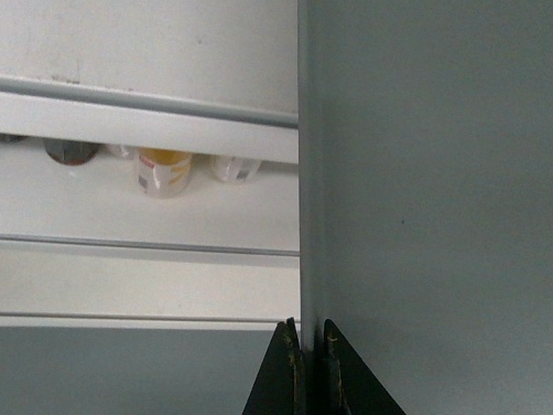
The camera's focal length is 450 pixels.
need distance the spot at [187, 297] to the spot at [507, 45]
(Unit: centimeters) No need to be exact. 68
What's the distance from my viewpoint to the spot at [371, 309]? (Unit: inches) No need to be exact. 4
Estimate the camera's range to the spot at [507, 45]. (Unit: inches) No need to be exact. 6
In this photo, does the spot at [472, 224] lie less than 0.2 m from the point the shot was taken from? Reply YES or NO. YES
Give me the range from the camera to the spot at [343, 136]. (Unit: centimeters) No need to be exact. 12
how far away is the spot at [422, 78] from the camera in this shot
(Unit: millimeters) 136
